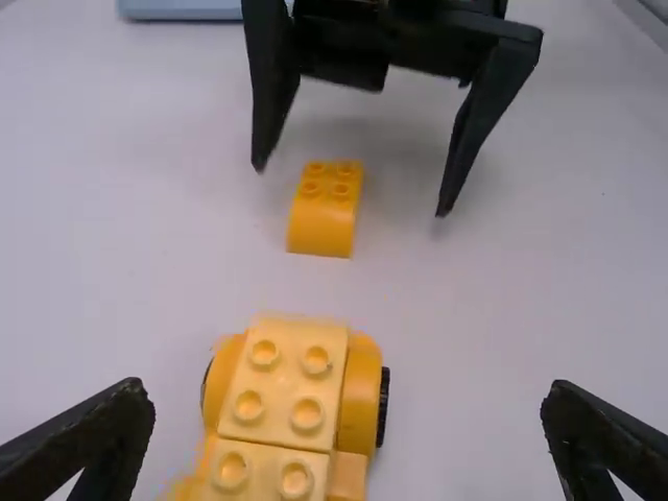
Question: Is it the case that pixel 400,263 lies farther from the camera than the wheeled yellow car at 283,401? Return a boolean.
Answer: True

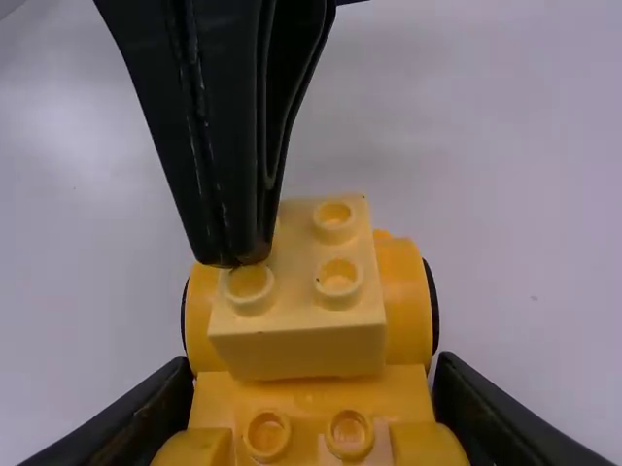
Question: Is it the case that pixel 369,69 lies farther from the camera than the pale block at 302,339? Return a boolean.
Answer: True

